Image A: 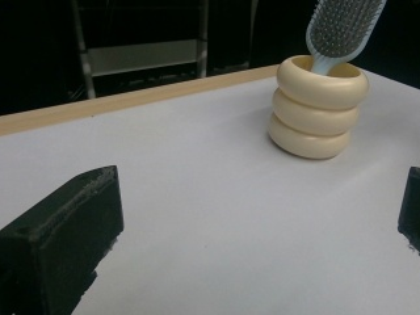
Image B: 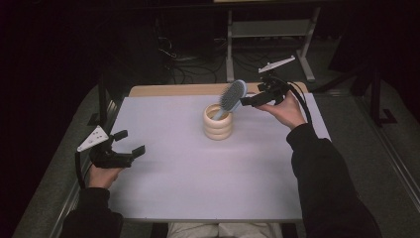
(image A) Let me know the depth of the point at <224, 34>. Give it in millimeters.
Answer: ~2155 mm
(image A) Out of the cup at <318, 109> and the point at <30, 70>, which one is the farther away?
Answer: the point at <30, 70>
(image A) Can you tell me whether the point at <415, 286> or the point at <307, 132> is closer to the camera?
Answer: the point at <415, 286>
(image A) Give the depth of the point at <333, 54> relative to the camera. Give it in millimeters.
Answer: ~308 mm
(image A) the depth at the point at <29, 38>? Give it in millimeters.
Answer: ~1202 mm
